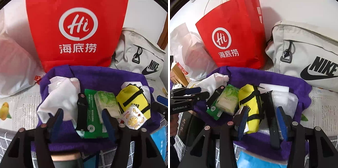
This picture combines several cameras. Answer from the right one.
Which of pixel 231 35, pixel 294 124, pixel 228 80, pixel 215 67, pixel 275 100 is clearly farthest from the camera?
pixel 215 67

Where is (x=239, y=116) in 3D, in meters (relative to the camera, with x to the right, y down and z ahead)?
(-0.018, 0.038, 0.089)

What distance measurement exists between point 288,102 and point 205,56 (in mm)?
393

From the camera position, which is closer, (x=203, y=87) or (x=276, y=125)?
(x=276, y=125)

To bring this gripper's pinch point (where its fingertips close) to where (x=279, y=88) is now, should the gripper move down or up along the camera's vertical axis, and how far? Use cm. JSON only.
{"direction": "up", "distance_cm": 3.1}

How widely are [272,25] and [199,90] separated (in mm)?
353

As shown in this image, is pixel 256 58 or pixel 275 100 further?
pixel 256 58

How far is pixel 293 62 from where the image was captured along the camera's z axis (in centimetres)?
18.6

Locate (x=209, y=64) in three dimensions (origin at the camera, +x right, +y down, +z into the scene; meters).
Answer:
(-0.225, -0.097, 0.341)

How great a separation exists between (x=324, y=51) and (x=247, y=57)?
0.775ft

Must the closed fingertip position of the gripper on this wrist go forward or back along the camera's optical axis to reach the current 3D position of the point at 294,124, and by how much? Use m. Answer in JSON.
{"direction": "back", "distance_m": 0.060}

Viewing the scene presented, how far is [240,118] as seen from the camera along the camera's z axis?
3.36 inches

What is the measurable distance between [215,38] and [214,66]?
173 mm

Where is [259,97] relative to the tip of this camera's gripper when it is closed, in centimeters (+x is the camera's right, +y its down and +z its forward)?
(-0.4, -1.6, 3.2)

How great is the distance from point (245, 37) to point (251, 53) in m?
0.056

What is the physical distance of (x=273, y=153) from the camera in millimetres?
109

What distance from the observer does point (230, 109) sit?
0.190 m

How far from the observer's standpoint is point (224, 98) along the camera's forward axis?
208 millimetres

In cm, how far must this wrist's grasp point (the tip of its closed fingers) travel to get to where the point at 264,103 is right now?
4.9

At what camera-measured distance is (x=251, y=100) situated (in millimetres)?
165

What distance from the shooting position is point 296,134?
5.4 cm

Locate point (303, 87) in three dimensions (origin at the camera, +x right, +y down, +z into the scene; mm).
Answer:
(125, 8, 176)

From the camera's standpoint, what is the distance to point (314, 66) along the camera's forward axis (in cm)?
15.8

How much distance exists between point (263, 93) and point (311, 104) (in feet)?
0.450

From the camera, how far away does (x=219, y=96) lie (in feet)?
0.690

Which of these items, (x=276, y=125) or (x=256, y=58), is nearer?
(x=276, y=125)

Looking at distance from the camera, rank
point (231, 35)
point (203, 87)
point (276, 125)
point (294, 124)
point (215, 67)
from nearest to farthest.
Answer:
1. point (294, 124)
2. point (276, 125)
3. point (231, 35)
4. point (203, 87)
5. point (215, 67)
